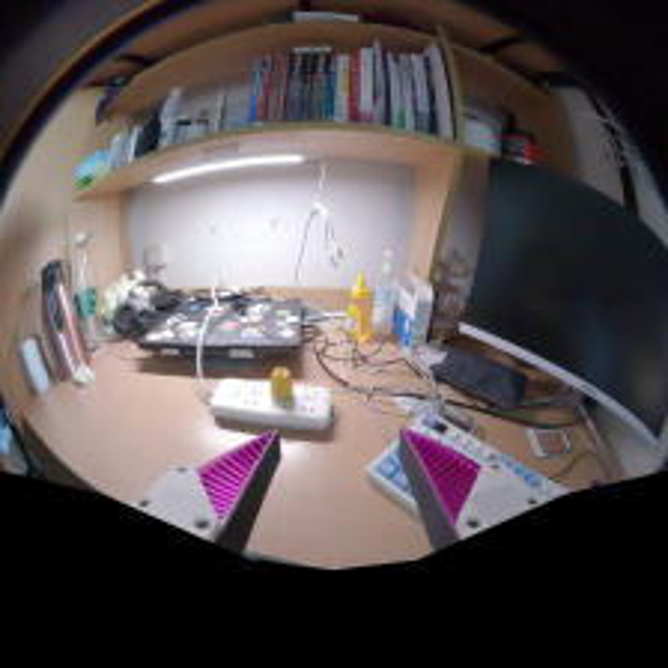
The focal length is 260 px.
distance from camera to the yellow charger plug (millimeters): 356
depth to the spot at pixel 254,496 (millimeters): 98
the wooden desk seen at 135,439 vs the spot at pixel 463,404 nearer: wooden desk seen at 135,439
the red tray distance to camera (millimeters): no red tray in view
